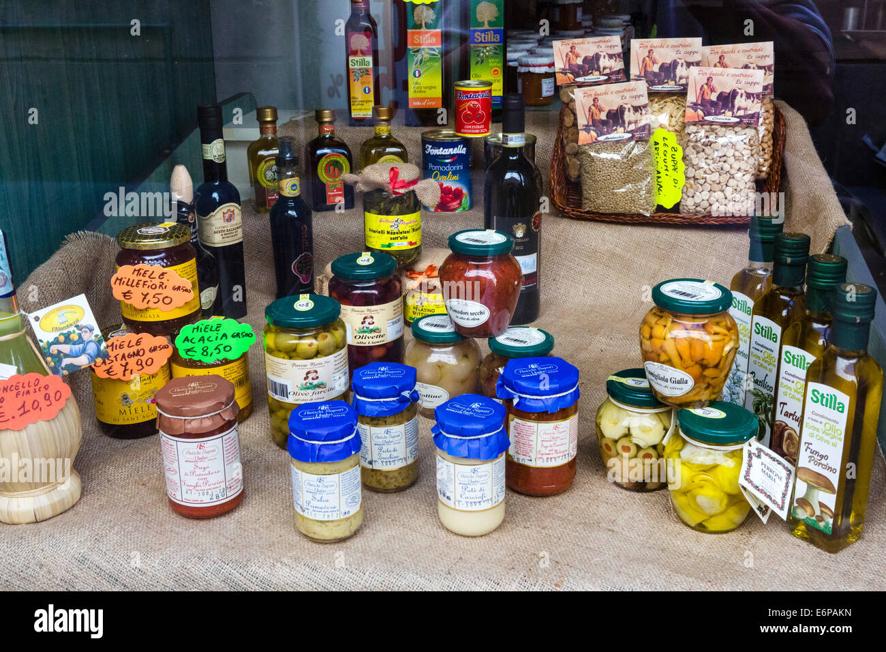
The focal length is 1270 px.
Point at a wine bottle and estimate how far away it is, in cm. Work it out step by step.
Location: (516, 205)
Edge pixels: (506, 95), (529, 322)
Apparent size = √((529 − 506)² + (322 − 95)²) = 228 px
Real size ≈ 28.2 cm
Depth = focal length × real size / apparent size = 1270 × 28.2 / 228 = 157.1 cm
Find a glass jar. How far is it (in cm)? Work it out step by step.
Location: (302, 357)
Edge pixels: (284, 447), (313, 294)
Apparent size = √((313 − 284)² + (447 − 294)²) = 156 px
Real size ≈ 15.9 cm
Depth = focal length × real size / apparent size = 1270 × 15.9 / 156 = 129.4 cm
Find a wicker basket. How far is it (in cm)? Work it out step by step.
Location: (573, 189)
Edge pixels: (552, 197), (780, 177)
Apparent size = √((780 − 552)² + (197 − 177)²) = 229 px
Real size ≈ 30.8 cm
Depth = focal length × real size / apparent size = 1270 × 30.8 / 229 = 170.8 cm
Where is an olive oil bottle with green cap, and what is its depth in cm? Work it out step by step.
Location: (774, 324)
Edge pixels: (760, 439), (794, 233)
Apparent size = √((794 − 760)² + (439 − 233)²) = 209 px
Real size ≈ 20.7 cm
Depth = focal length × real size / apparent size = 1270 × 20.7 / 209 = 125.8 cm
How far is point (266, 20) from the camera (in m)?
1.978
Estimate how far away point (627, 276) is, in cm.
170.7
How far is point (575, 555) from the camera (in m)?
1.187
